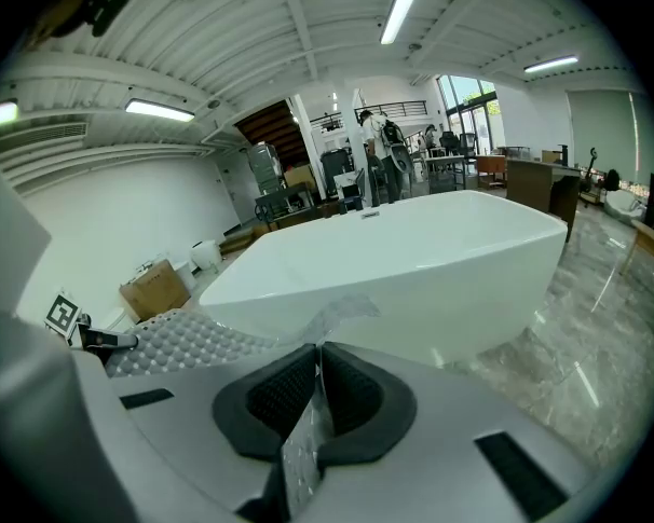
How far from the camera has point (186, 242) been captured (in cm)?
261.1

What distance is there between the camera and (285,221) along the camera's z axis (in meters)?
3.29

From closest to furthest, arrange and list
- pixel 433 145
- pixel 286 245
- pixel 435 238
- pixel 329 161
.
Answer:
pixel 435 238, pixel 286 245, pixel 329 161, pixel 433 145

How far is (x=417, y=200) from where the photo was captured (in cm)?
88.3

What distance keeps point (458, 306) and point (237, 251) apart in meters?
3.55

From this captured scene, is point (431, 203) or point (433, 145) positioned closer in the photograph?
point (431, 203)

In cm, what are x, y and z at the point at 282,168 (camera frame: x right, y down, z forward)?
(-99.9, -210.7, 331.5)

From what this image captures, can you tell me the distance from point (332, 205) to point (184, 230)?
10.053 ft

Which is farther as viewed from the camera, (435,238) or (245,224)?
(245,224)

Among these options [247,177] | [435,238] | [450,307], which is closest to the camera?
[450,307]

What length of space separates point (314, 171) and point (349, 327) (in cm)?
328.9

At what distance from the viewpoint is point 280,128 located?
126.84 inches

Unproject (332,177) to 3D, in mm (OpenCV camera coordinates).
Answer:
(130, -1714, 3099)

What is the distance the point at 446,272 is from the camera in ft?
1.13

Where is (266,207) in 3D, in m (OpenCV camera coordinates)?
(-1.246, -1.113, 3.123)

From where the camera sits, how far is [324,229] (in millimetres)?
950

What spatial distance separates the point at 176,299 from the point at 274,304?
220.1 cm

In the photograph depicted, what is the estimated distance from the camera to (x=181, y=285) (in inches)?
68.38

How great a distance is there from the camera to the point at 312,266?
3.235 feet

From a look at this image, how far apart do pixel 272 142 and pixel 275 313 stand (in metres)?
4.61

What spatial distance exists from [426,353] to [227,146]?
525.2 cm

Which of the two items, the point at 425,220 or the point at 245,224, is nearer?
the point at 425,220

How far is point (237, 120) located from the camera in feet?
8.01
